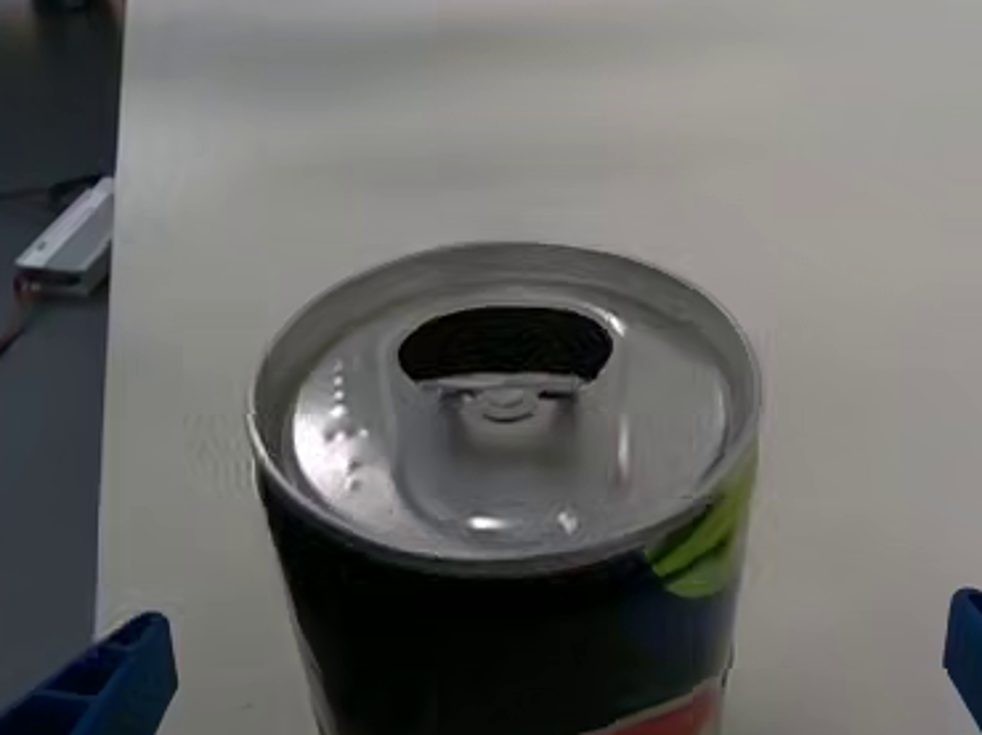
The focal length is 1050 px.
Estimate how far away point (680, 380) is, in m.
0.105
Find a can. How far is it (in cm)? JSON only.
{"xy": [516, 648], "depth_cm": 9.1}
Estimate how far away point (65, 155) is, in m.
2.283
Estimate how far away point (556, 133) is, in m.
0.398
